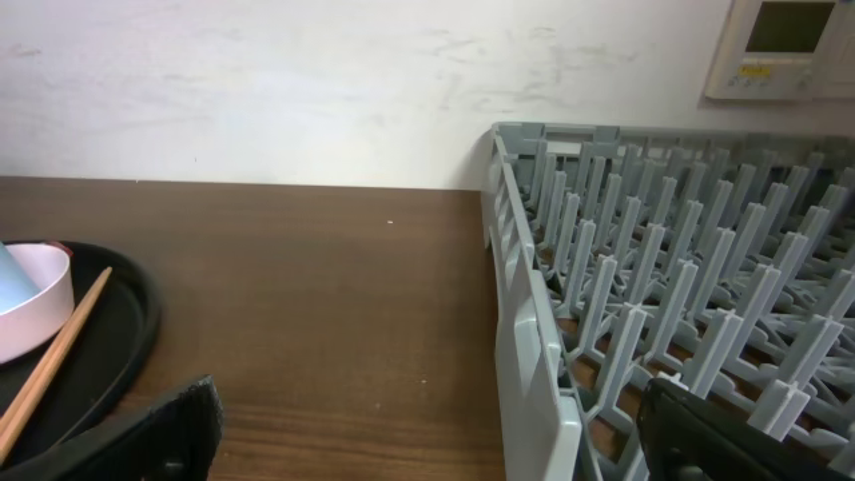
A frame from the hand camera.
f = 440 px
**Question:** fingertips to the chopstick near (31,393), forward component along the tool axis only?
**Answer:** For the fingertips to be even with the chopstick near (31,393), the arm must advance 14.0 cm.

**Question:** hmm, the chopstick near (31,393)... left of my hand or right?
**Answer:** To center on the chopstick near (31,393), the arm must translate left.

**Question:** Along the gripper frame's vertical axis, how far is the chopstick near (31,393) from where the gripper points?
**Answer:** For the arm to point straight at the chopstick near (31,393), its up/down shift in the gripper frame is 13.7 cm down.

